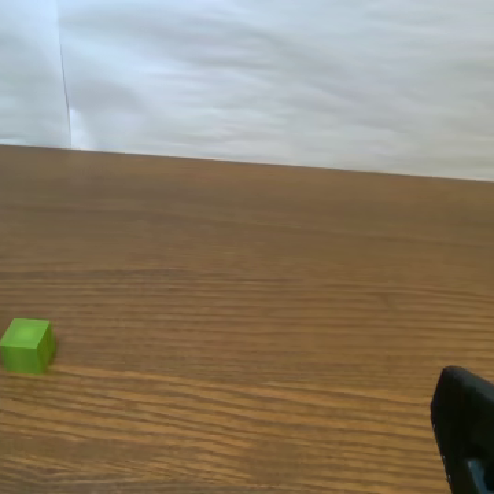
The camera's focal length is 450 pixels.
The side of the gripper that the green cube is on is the left.
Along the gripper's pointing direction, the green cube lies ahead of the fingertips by 6.6 in.
